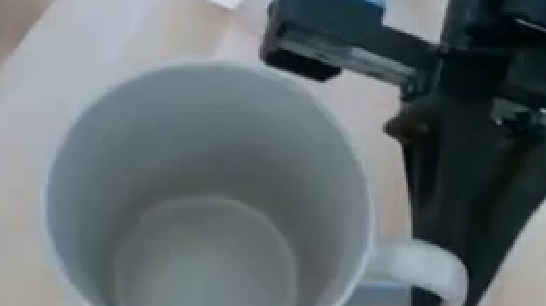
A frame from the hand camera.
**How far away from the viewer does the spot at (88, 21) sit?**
The camera sees the spot at (88, 21) at a depth of 43.0 cm.

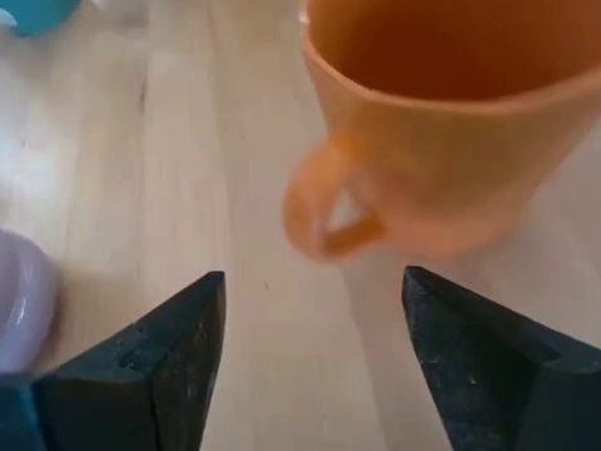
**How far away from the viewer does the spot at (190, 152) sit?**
The camera sees the spot at (190, 152) at a depth of 22.6 cm.

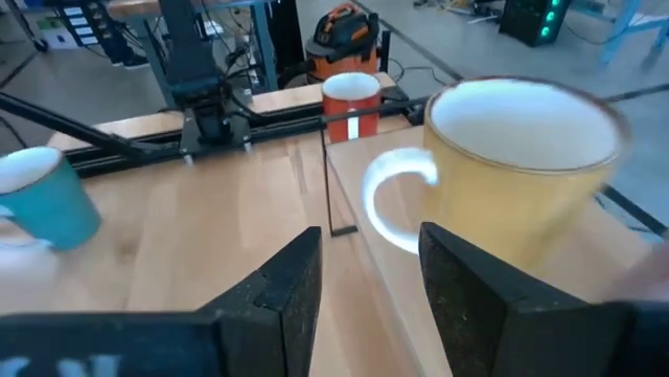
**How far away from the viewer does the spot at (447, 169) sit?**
The camera sees the spot at (447, 169) at a depth of 16.6 cm.

